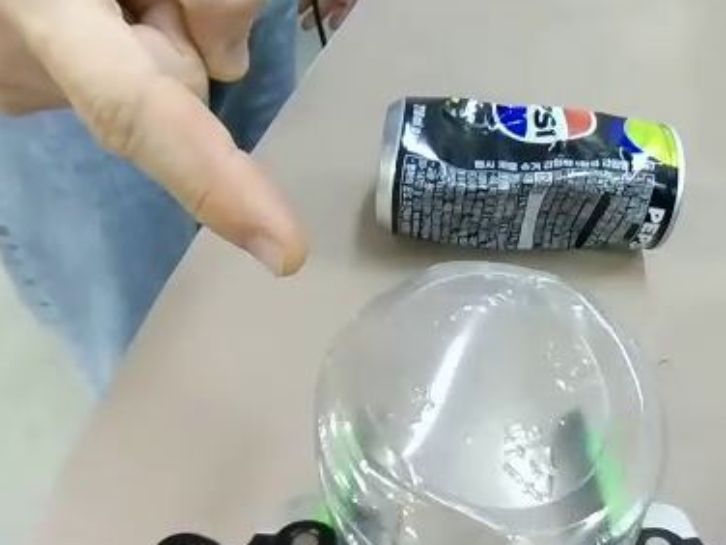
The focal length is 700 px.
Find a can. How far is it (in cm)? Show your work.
Location: (475, 172)
Edges: (378, 164), (682, 192)
Size in pixels = sqrt((682 - 378)^2 + (192 - 164)^2) = 305 px
Real size ≈ 11.2 cm
Depth = focal length * real size / size in pixels = 700 * 11.2 / 305 = 25.7 cm
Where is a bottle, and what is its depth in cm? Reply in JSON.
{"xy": [489, 428], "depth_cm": 11.3}
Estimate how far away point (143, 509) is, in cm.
18.7
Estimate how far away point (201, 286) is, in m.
0.244
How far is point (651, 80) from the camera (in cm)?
37.6
